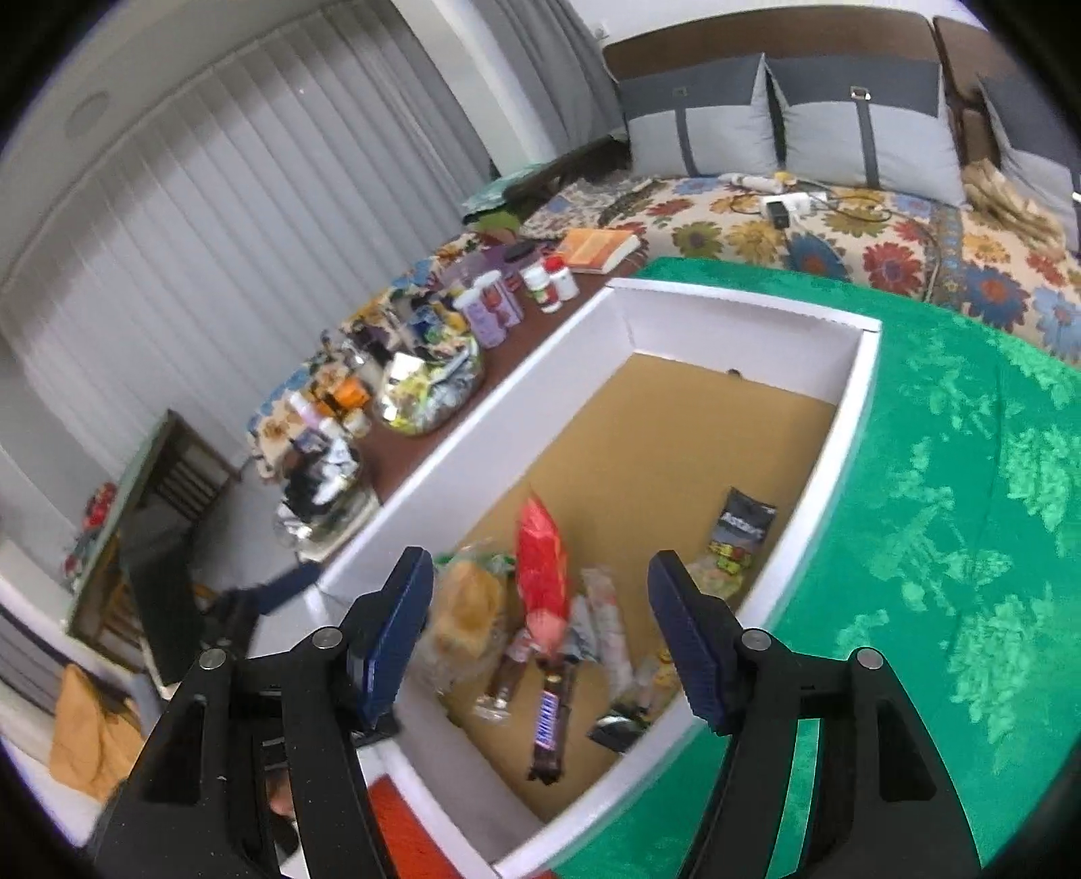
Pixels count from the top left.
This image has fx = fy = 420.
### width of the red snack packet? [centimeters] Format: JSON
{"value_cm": 3.9}

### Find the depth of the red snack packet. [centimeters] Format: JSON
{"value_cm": 30.7}

